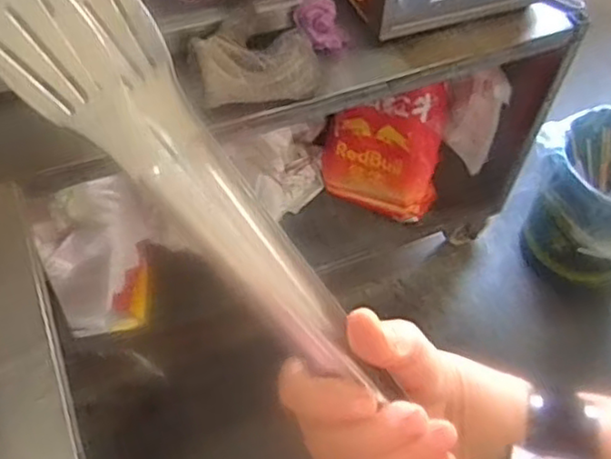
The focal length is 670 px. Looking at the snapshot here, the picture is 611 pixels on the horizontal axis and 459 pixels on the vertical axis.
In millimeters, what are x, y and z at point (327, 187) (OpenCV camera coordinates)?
(51, -98, 1551)

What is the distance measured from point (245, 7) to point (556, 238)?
95.7 cm

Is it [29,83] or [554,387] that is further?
[554,387]

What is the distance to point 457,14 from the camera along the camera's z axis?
113.0 cm

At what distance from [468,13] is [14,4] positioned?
100.7 centimetres

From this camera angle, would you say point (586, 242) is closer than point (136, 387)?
No

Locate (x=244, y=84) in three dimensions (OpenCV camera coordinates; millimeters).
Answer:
(-88, -210, 963)

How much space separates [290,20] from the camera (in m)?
1.07

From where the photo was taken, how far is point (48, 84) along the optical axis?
26.6 cm

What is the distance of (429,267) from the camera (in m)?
1.68

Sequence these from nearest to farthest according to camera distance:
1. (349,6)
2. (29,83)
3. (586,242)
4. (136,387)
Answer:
(29,83) → (349,6) → (136,387) → (586,242)

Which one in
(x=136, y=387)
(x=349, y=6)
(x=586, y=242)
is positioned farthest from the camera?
(x=586, y=242)

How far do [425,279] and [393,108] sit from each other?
1.571 ft

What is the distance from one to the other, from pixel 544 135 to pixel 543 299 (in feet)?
1.56

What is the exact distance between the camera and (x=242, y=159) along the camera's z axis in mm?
1424

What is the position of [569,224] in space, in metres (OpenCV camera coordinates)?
(0.588, -0.013, 1.477)

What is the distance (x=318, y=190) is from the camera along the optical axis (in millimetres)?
1591

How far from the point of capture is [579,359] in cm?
166.3

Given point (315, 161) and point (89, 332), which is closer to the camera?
point (89, 332)

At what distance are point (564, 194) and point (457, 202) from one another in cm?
31.1

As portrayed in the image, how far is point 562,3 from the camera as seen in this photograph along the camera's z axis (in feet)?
3.85

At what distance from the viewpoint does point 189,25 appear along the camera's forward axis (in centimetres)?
100.3

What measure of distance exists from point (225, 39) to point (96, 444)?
0.81 meters
